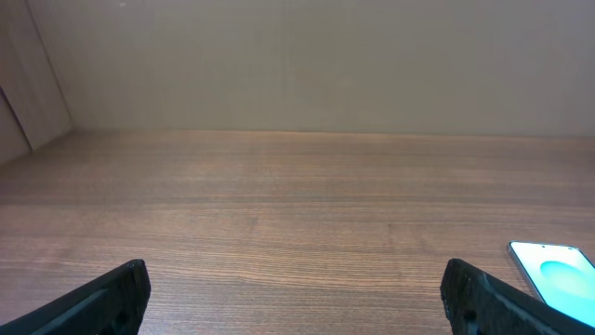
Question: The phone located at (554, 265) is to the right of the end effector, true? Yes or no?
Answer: yes

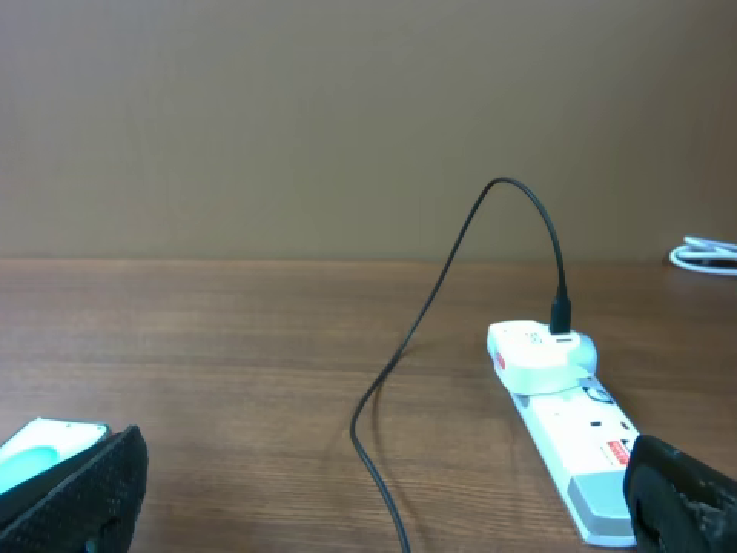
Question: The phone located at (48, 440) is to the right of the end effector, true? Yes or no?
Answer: no

